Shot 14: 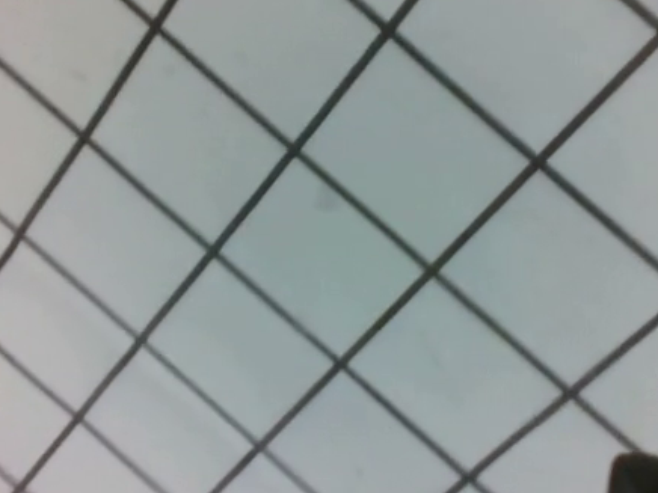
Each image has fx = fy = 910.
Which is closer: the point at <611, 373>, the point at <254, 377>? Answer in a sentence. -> Of the two, the point at <611, 373> and the point at <254, 377>, the one nearest the camera is the point at <611, 373>.
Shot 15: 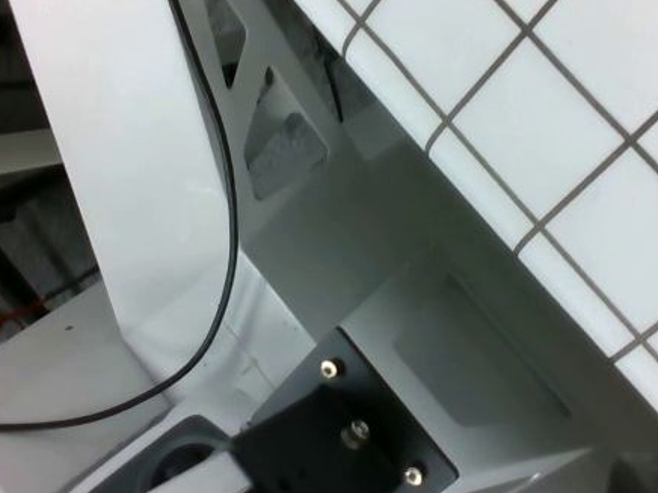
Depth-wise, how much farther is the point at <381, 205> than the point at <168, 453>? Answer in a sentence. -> Depth-wise, the point at <381, 205> exceeds the point at <168, 453> by 10.5 centimeters.
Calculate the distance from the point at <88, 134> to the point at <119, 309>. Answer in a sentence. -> Going straight from the point at <88, 134> to the point at <119, 309> covers 13.1 centimeters.
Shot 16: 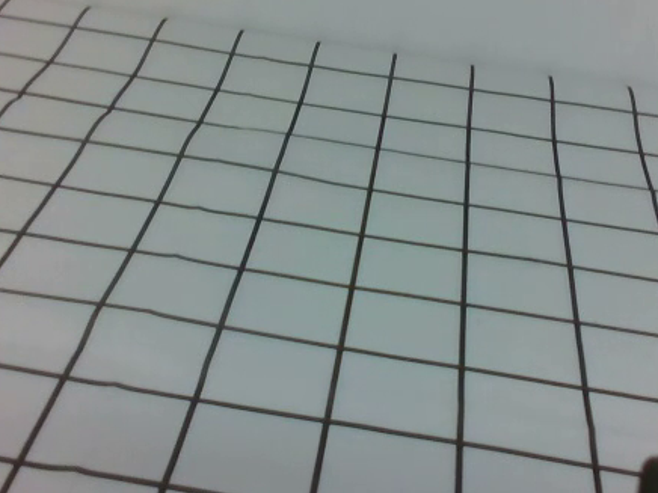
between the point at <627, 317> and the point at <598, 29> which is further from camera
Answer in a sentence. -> Between the point at <627, 317> and the point at <598, 29>, the more distant from the lens is the point at <598, 29>.
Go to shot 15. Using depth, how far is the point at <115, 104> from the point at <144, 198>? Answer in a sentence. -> The point at <144, 198> lies at a distance from the point at <115, 104> of about 5.8 centimeters.
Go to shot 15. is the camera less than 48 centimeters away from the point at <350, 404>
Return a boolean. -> true
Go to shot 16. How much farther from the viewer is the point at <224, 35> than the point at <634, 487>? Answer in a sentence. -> The depth of the point at <224, 35> exceeds that of the point at <634, 487> by 28.3 centimeters.
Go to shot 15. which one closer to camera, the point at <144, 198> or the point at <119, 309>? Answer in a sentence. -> Of the two, the point at <144, 198> and the point at <119, 309>, the one nearest the camera is the point at <144, 198>.
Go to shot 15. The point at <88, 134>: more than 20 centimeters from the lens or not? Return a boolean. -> true
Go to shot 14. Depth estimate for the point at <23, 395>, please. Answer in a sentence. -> Looking through the camera, the point at <23, 395> is about 34.0 centimeters away.
